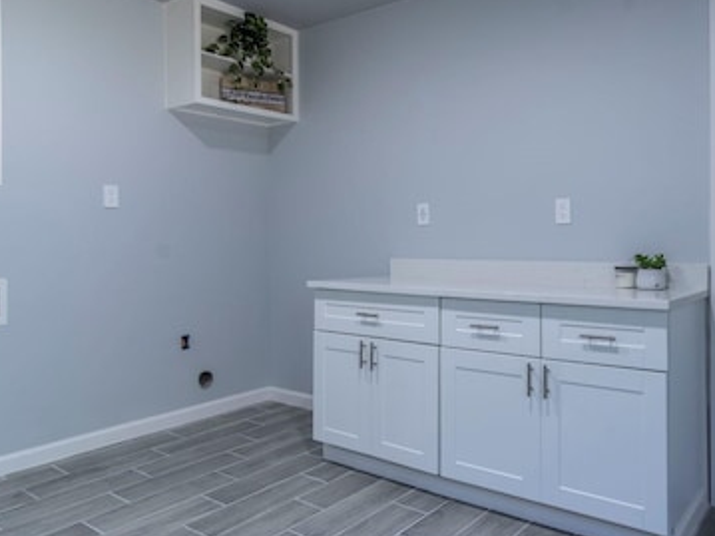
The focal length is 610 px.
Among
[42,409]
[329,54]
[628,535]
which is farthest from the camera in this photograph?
[329,54]

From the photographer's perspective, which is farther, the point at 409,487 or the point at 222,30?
the point at 222,30

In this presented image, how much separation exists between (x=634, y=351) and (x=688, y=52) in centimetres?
127

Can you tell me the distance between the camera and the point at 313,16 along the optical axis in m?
3.63

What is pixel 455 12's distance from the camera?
10.1 feet

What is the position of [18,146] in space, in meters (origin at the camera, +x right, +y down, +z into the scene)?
(-1.53, -0.56, 2.99)

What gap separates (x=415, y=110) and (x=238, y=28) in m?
1.11

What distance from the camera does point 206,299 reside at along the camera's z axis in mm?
3779

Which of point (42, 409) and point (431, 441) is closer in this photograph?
point (431, 441)

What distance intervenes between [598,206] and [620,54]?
65 centimetres

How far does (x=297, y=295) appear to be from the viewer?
396 cm

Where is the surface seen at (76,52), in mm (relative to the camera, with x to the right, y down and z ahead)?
(-1368, -1066, 3172)

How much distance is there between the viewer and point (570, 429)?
2110 mm

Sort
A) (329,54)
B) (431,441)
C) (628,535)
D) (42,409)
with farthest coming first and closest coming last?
(329,54), (42,409), (431,441), (628,535)

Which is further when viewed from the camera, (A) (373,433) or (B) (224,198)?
(B) (224,198)

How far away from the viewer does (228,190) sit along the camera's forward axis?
387 centimetres

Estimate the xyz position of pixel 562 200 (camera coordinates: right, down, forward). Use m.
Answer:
(0.94, -0.31, 2.70)

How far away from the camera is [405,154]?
335cm

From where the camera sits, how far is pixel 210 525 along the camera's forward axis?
238cm

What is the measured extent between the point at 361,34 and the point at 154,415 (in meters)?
2.44

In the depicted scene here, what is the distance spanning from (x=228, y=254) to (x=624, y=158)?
2.40m

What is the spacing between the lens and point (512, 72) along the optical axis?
2855 millimetres

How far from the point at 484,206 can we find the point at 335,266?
1.10 m
